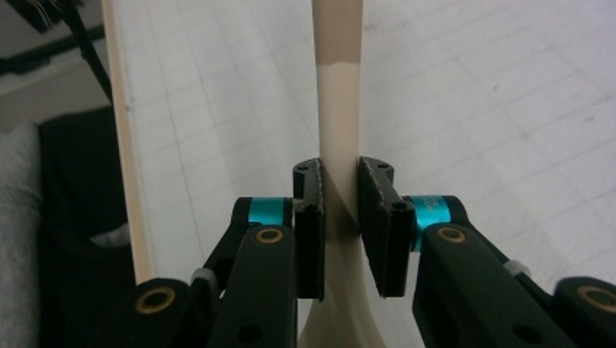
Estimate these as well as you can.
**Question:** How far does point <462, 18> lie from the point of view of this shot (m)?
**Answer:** 0.191

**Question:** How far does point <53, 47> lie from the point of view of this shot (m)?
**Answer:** 1.218

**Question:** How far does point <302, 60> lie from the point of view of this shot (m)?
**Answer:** 0.194

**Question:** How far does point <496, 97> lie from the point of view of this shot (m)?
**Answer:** 0.163

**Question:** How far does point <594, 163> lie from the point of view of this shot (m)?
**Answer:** 0.140

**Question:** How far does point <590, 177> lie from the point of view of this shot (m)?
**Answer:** 0.138

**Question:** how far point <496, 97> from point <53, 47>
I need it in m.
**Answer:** 1.582

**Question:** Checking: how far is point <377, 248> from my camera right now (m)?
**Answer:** 0.084

